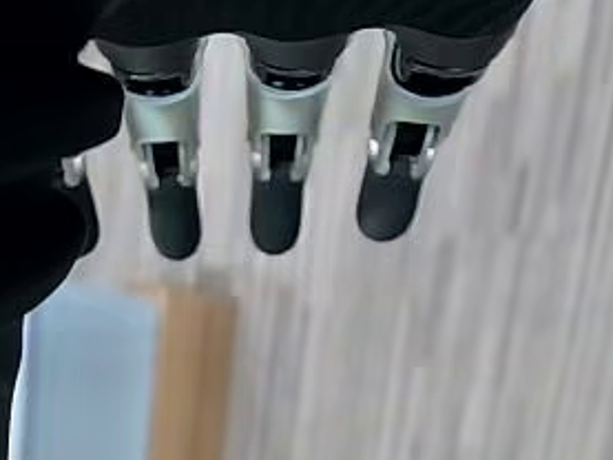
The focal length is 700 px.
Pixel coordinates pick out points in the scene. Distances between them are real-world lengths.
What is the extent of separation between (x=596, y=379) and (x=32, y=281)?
60.4 centimetres

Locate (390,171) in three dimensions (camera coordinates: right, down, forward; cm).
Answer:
(1.9, -1.3, 17.0)

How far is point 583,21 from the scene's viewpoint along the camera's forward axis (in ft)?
2.120

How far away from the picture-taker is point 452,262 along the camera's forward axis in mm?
743

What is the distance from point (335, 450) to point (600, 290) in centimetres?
41.9

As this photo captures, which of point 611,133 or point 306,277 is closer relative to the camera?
point 611,133

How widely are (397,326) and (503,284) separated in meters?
0.160

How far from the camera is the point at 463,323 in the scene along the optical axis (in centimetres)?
72.2

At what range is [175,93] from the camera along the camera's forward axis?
15.8 centimetres

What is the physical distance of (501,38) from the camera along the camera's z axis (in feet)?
0.368

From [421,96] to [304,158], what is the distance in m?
0.041

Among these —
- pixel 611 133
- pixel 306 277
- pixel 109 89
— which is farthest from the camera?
pixel 306 277

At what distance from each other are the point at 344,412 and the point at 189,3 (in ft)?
2.726

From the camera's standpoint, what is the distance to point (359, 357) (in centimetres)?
86.0

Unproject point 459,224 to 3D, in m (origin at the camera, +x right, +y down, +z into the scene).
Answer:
(0.154, -0.003, 0.742)

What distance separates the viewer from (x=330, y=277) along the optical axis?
92.1 centimetres

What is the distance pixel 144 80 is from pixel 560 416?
1.851 ft

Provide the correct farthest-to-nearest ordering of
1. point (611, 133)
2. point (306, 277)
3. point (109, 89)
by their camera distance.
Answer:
point (306, 277) → point (611, 133) → point (109, 89)

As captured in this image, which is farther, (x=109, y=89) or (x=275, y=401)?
(x=275, y=401)

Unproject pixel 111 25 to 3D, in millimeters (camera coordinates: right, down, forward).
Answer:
(-28, -29, 105)

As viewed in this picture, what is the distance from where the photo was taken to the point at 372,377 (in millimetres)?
835

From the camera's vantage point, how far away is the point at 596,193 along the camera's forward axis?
613 millimetres
